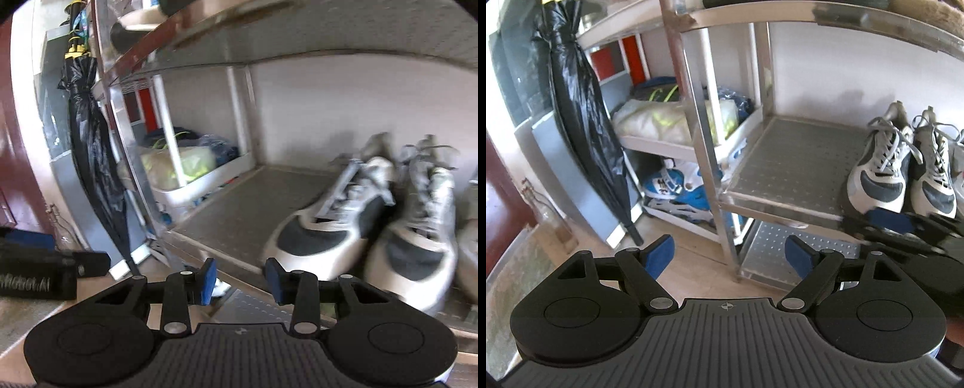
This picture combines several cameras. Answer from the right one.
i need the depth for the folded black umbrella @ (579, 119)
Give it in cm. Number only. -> 37.3
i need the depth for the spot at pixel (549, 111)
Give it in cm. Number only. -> 36.3
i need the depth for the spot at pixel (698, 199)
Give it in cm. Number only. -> 56.2
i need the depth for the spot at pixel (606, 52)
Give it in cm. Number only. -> 46.1
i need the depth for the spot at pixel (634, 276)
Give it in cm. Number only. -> 7.3
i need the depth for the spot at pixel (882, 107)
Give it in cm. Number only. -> 38.5
